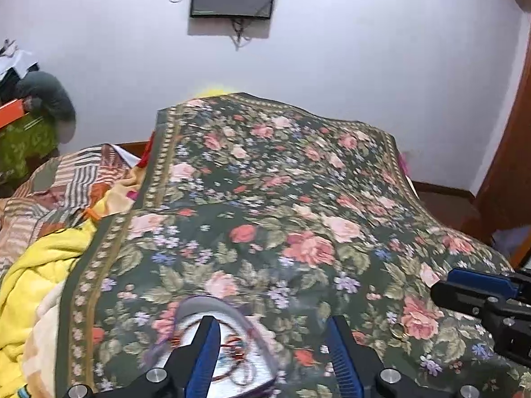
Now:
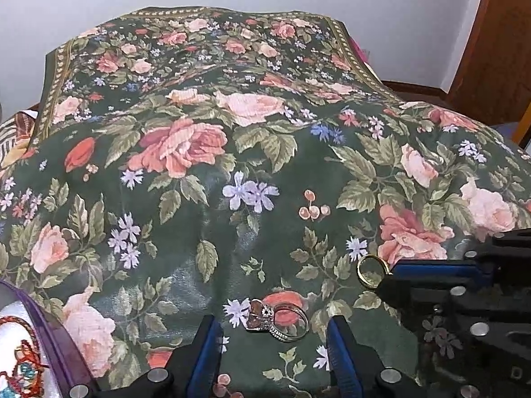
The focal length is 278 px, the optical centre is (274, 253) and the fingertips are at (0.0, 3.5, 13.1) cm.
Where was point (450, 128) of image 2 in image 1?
[454, 252]
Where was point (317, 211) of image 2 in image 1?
[374, 296]
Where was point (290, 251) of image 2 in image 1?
[360, 313]
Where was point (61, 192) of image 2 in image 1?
[230, 254]
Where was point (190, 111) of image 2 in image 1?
[310, 225]
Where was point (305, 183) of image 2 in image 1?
[370, 281]
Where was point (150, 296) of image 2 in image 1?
[294, 323]
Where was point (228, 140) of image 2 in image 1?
[334, 251]
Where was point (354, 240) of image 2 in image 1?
[390, 312]
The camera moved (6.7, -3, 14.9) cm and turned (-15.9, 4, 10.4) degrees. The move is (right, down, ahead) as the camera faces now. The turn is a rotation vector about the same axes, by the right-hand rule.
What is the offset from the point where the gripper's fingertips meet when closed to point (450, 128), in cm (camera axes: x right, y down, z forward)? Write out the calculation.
Same point in image 1: (454, 252)
Lens distortion: noticeable, but triangulation still works here
Without the rotation = (454, 252) rotated by (15.9, -4, -10.4) degrees = (427, 143)
Shift in x = 427 - 450 = -23 px
Pixels from centre = 427 - 274 = 153 px
Depth = (focal length * move right - pixels from centre * move ahead) / shift = (278 * 6.7 - 153 * 14.9) / (-23) = (1862.6 - 2279.7) / (-23) = -417.1 / (-23) = 18.1 cm
Right of the camera ≈ 14.7 cm
Down from the camera ≈ -10.5 cm
Offset = (right, down, depth) - fingertips = (14.7, -10.5, 18.1) - (0.0, 3.5, 13.1) = (14.7, -14.0, 5.0) cm
Between the fingers? no
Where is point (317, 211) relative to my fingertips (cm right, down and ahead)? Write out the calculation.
Same point in image 1: (374, 296)
Lens distortion: too large to triangulate
Depth by eye ≈ 15.2 cm
Right of the camera = (x - centre x) * depth / focal length = (317 - 274) * 15.2 / 278 = 2.4 cm
Down from the camera = (y - centre y) * depth / focal length = (211 - 253) * 15.2 / 278 = -2.3 cm
Offset = (right, down, depth) - fingertips = (2.4, -2.3, 15.2) - (0.0, 3.5, 13.1) = (2.4, -5.8, 2.1) cm
Between the fingers? no
